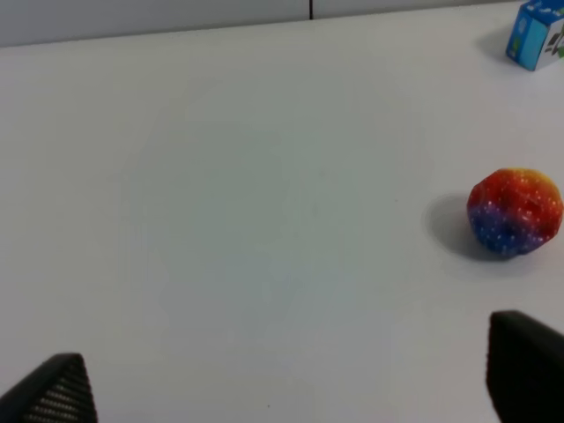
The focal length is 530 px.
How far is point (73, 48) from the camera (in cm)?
68.3
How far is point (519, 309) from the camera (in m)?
0.41
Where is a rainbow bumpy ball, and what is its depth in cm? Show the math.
Location: (515, 211)
Edge pixels: (496, 171), (535, 249)
Apparent size = sqrt((535 - 496)^2 + (249 - 171)^2) = 87 px
True size ≈ 6.8 cm
Depth = focal length * true size / apparent size = 530 * 6.8 / 87 = 41.4 cm
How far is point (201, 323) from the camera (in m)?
0.42
